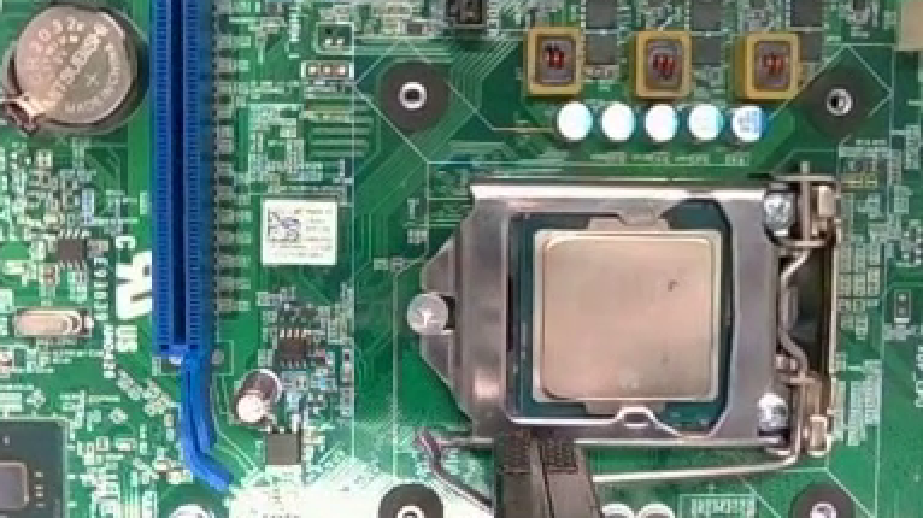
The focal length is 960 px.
> Is the small white sticker's width bigger than 2.7 centimeters? Reply YES or NO.
NO
> gripper aperture needed for the round coin battery, in cm? Just the number.
2.2
> Distance, the small white sticker seen at column 300, row 230 to the cpu seen at column 627, row 314, in cm? Just the number.
5.8
